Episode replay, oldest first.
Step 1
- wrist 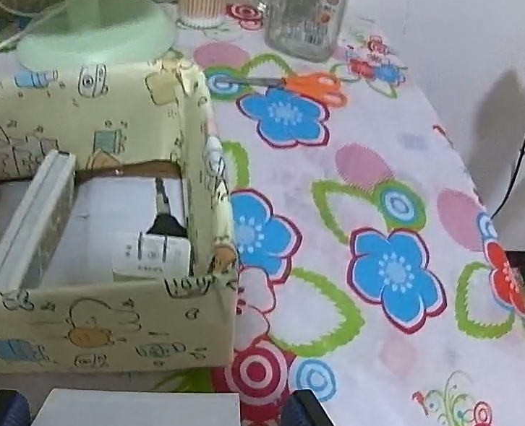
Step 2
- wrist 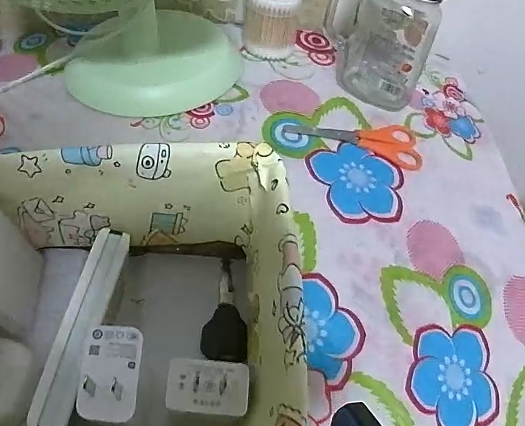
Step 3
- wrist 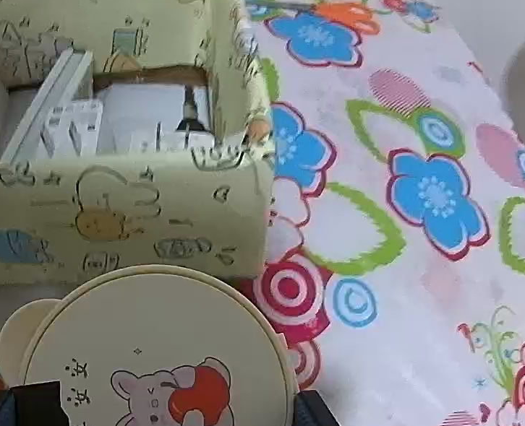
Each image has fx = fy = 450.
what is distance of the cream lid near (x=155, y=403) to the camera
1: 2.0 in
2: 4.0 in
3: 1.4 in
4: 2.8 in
2
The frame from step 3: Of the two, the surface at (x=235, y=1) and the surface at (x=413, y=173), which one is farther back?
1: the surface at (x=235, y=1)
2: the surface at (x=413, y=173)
2
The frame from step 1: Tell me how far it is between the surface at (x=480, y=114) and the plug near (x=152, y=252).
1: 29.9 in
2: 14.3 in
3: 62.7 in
1
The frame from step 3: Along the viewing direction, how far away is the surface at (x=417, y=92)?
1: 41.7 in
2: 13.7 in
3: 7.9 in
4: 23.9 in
2
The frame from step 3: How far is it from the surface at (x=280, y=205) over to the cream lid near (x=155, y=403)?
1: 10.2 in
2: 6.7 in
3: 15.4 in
2
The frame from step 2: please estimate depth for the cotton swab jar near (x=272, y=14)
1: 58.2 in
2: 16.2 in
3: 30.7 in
2
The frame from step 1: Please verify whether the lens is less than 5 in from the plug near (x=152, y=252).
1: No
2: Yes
1
